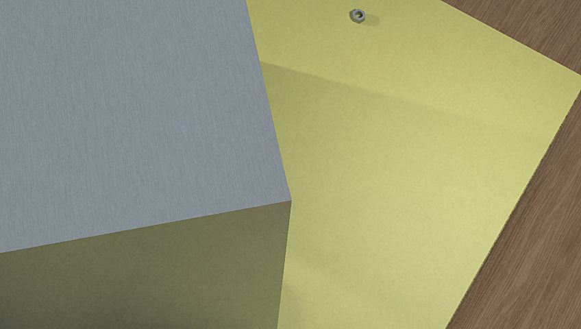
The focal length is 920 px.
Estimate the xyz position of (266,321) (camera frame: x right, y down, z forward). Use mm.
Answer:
(-29, 191, 1128)

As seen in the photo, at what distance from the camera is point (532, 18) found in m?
2.480

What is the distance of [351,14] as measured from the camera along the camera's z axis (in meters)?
1.481

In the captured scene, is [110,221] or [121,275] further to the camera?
[121,275]

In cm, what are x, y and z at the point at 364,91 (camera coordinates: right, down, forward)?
(11.5, -11.3, 142.6)

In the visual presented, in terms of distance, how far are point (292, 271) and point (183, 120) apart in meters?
0.548

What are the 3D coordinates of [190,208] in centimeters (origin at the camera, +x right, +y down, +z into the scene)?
(-8.3, 3.6, 76.5)

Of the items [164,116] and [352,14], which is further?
[352,14]

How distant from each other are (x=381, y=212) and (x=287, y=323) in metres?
0.215

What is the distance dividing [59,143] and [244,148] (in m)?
0.157

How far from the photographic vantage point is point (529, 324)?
2137 mm

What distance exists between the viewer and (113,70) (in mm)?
816

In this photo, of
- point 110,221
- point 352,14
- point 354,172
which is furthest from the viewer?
point 352,14

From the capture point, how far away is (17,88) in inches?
31.67

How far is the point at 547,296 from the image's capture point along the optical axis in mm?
2166

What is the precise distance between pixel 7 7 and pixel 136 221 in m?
0.243

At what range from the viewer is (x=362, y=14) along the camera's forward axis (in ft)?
4.841

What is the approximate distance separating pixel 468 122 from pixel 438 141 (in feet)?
0.193

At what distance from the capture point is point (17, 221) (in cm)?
75.5

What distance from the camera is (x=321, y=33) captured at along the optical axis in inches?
57.68

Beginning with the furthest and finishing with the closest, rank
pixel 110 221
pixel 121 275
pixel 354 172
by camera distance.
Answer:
pixel 354 172 > pixel 121 275 > pixel 110 221

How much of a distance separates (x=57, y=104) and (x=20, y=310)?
0.219 meters

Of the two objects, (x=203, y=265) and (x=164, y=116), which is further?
(x=203, y=265)
